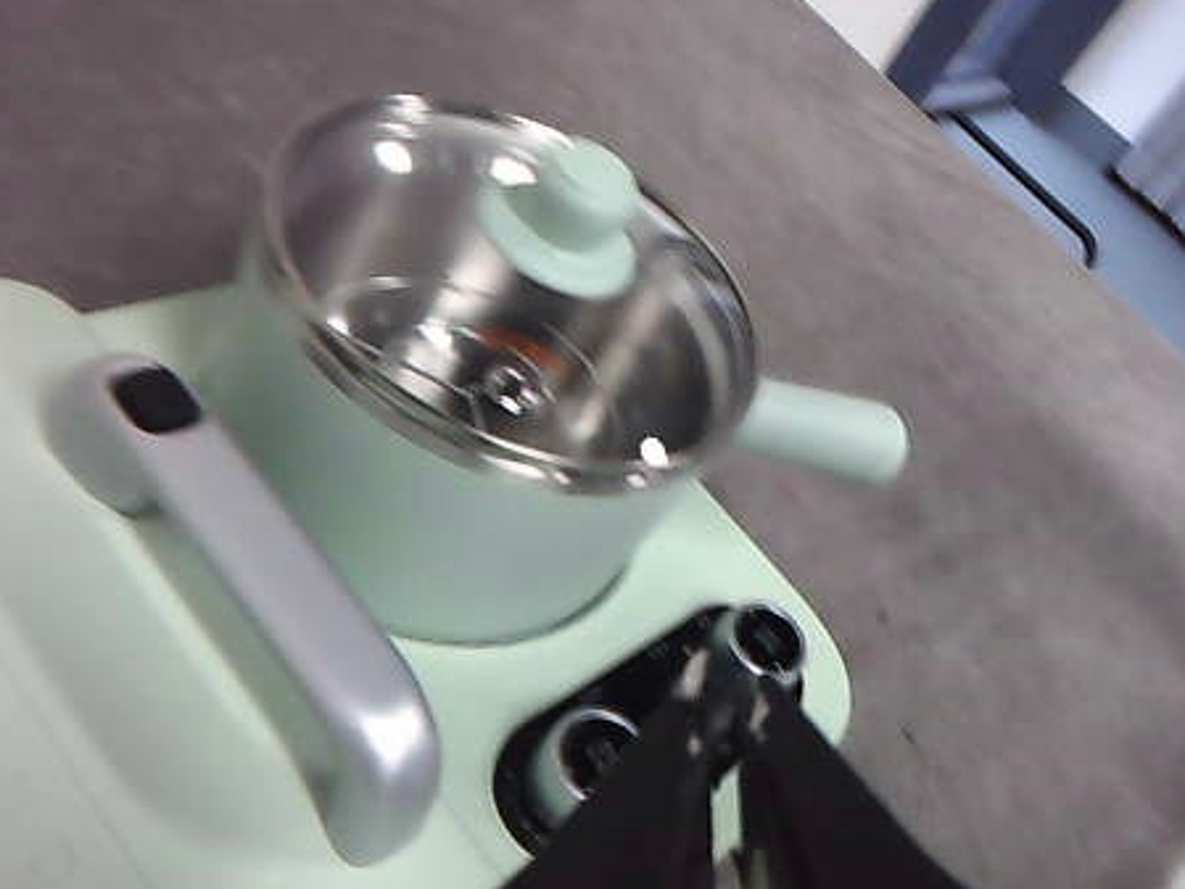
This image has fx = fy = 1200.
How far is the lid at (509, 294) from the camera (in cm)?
35.9
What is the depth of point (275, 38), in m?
0.632
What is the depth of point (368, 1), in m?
0.699
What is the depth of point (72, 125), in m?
0.521
